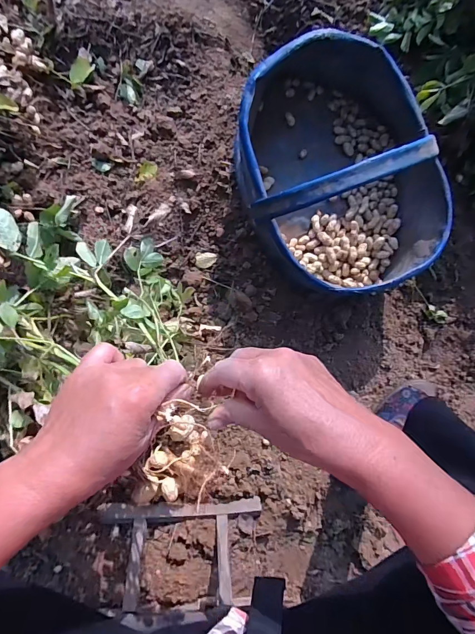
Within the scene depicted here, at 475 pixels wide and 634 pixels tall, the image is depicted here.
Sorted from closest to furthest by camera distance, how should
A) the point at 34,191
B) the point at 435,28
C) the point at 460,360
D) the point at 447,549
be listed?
the point at 447,549, the point at 34,191, the point at 435,28, the point at 460,360

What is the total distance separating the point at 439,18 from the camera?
623 mm

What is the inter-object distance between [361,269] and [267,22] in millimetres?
517

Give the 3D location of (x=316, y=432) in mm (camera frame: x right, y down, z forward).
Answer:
(51, 75, 234)

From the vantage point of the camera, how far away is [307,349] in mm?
677

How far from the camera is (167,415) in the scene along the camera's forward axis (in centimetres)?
26.7

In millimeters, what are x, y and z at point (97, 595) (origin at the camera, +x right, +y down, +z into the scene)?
(-244, 485, 632)

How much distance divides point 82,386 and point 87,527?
51.3 centimetres

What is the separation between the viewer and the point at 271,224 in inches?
20.40

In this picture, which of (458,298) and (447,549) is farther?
(458,298)

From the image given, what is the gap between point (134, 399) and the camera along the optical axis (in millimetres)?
251

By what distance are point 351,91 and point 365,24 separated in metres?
0.194

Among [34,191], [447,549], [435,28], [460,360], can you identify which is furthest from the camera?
[460,360]

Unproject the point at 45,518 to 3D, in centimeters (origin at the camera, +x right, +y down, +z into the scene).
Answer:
(-11.9, 12.5, 22.6)

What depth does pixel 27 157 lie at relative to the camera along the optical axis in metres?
0.581

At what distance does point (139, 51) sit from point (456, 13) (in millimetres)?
549

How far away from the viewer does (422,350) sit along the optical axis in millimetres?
746

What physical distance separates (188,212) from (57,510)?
1.662 ft

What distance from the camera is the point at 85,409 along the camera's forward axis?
0.253 meters

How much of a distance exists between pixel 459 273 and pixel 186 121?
1.945 ft

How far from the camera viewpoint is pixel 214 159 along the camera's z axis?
0.635 metres

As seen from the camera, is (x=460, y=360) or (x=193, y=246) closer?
(x=193, y=246)
